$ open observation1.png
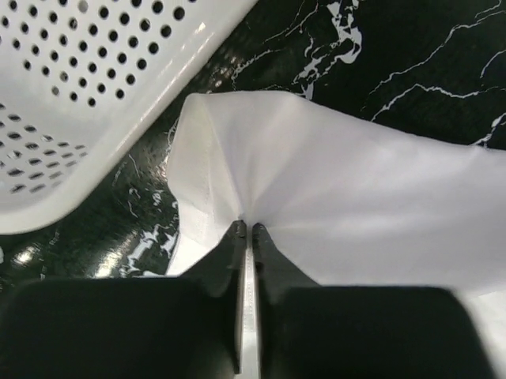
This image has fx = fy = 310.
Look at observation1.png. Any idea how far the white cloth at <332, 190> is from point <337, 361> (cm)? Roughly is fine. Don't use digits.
Sixteen centimetres
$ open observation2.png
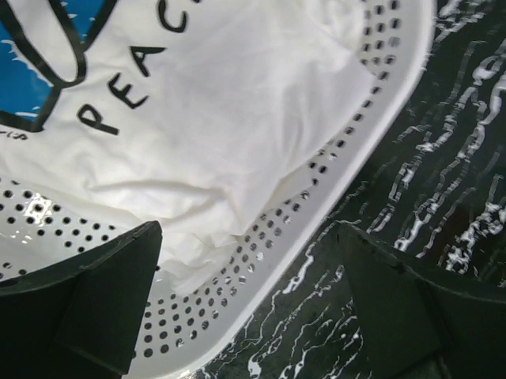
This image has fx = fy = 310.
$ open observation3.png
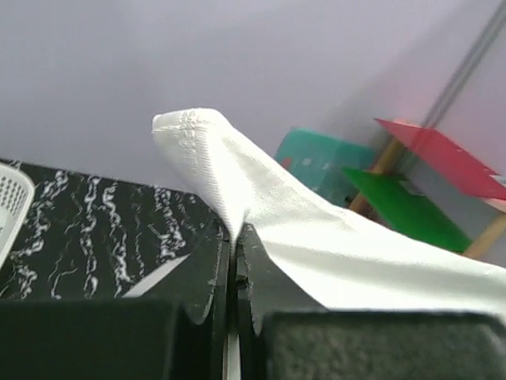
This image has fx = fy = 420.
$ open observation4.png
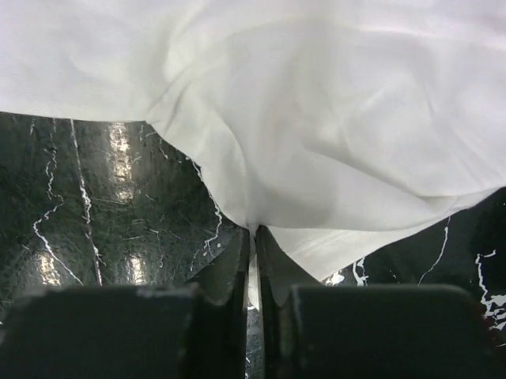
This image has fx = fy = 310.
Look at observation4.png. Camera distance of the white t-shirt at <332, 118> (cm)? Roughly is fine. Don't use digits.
Thirteen centimetres
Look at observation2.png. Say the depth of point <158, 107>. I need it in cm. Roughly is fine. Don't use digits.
Twenty-three centimetres
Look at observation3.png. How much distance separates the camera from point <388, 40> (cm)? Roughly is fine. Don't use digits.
One hundred centimetres
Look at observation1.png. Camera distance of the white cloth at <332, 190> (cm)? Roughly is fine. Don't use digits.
Eighteen centimetres
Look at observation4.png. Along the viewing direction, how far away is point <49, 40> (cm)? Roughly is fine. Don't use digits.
Eleven centimetres
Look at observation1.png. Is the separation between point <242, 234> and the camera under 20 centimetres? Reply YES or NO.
YES
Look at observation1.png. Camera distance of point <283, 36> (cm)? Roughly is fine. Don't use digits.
Seventeen centimetres
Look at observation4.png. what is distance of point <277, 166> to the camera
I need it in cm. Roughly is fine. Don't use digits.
Thirteen centimetres
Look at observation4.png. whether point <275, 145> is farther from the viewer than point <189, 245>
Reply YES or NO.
NO
